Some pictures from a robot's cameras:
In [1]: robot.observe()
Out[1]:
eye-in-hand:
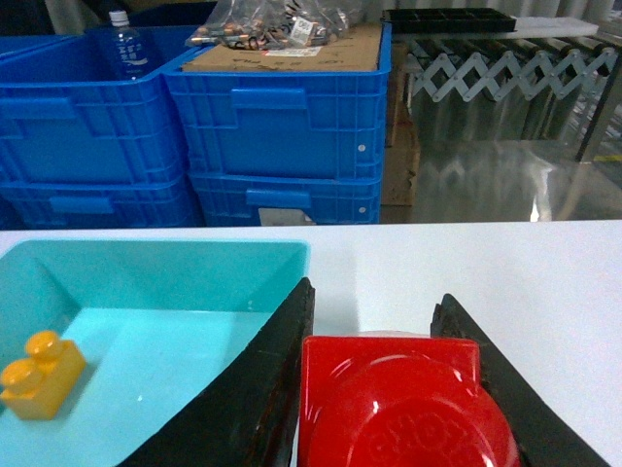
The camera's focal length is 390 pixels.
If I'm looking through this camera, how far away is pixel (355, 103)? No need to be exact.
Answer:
~21in
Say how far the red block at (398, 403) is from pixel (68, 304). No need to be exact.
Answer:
~19in
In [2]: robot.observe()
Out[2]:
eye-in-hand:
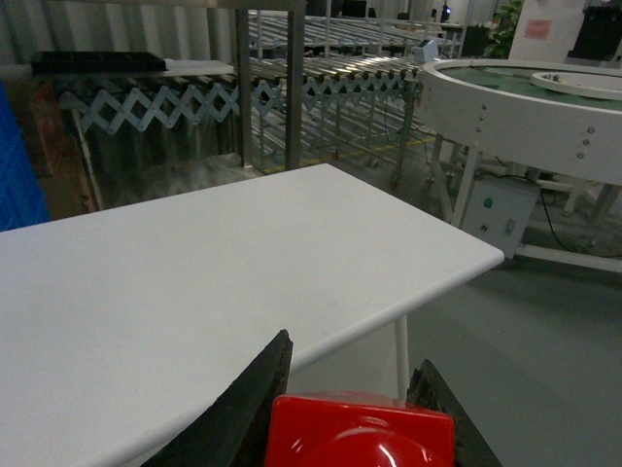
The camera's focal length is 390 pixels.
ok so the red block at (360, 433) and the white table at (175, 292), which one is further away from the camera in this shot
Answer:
the white table
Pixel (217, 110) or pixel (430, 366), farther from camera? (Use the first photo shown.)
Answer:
pixel (217, 110)
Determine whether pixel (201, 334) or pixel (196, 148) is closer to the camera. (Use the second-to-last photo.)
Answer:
pixel (201, 334)
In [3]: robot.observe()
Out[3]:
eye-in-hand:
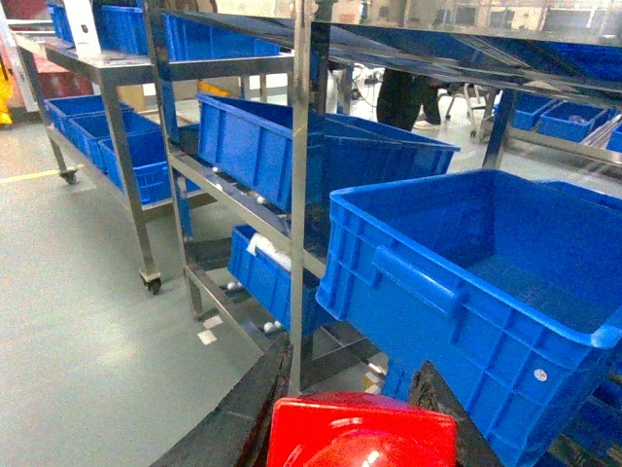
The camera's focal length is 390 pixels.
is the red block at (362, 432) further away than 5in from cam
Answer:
no
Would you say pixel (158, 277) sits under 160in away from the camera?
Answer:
yes
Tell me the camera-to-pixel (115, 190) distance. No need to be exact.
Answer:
~62in
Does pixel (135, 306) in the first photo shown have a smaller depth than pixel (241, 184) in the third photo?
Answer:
yes
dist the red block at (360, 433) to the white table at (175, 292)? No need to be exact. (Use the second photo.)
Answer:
~19in
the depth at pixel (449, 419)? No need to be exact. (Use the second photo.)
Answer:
~3in
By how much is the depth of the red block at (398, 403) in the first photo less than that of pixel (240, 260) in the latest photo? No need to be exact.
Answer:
47in
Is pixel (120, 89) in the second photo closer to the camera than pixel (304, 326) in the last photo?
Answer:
no
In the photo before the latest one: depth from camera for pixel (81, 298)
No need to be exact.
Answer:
~20in
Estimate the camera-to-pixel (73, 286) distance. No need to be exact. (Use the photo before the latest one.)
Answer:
~20in
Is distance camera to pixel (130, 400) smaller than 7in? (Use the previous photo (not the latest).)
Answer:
no
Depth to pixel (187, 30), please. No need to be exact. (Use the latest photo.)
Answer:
~52in
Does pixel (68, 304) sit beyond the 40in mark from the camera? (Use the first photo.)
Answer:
no
